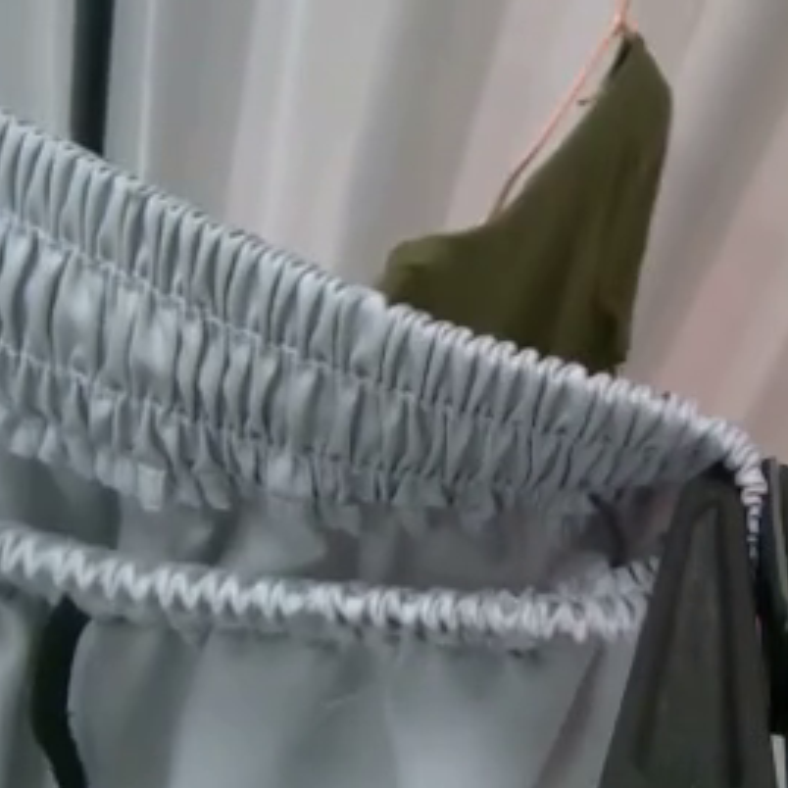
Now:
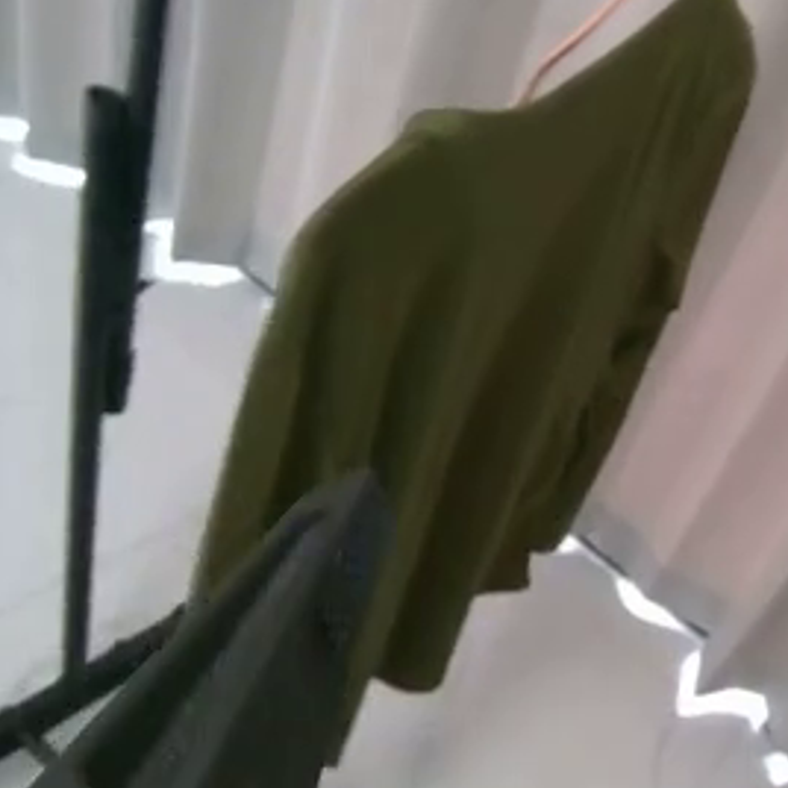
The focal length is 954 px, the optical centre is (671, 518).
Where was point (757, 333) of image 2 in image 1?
[717, 384]
